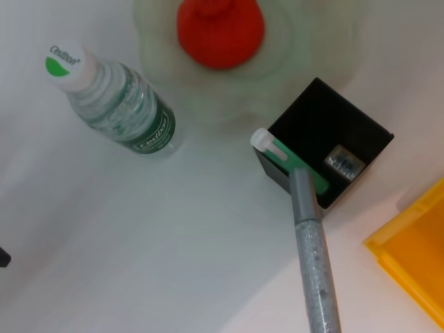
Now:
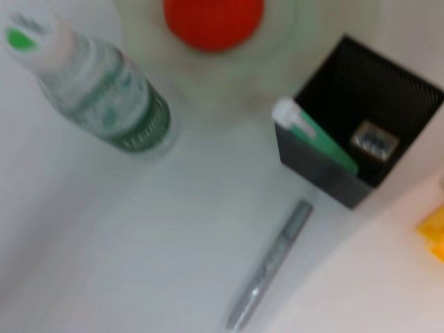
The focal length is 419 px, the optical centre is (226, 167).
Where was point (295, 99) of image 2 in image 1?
[271, 128]
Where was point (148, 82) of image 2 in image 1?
[156, 96]
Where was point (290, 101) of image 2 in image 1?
[265, 132]
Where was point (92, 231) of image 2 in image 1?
[101, 214]
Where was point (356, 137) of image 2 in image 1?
[330, 159]
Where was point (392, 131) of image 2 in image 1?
[360, 157]
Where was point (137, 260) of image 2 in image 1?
[135, 243]
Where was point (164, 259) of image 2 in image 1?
[158, 244]
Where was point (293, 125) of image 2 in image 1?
[266, 151]
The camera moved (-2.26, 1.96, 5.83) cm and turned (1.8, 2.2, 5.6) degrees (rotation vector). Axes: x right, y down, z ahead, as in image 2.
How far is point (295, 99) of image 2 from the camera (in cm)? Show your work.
Same point in image 1: (271, 128)
Lens distortion: small
Corrected for the turn = (271, 128) rotated by (-1.8, -2.2, -5.6) degrees = (251, 138)
Shift in x = 251 - 295 = -44 px
Pixels from centre = 251 - 226 = 25 px
Depth = (focal length × move right - pixels from centre × move ahead) / shift = (419 × (-2.26) - 25 × 5.83) / (-44) = (-946.94 - 145.75) / (-44) = -1092.69 / (-44) = 24.8 cm
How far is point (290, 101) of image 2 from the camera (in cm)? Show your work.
Same point in image 1: (265, 132)
Lens distortion: small
Corrected for the turn = (265, 132) rotated by (-1.8, -2.2, -5.6) degrees = (246, 142)
Shift in x = 246 - 290 = -44 px
Pixels from centre = 246 - 226 = 20 px
Depth = (focal length × move right - pixels from centre × move ahead) / shift = (419 × (-2.26) - 20 × 5.83) / (-44) = (-946.94 - 116.6) / (-44) = -1063.54 / (-44) = 24.2 cm
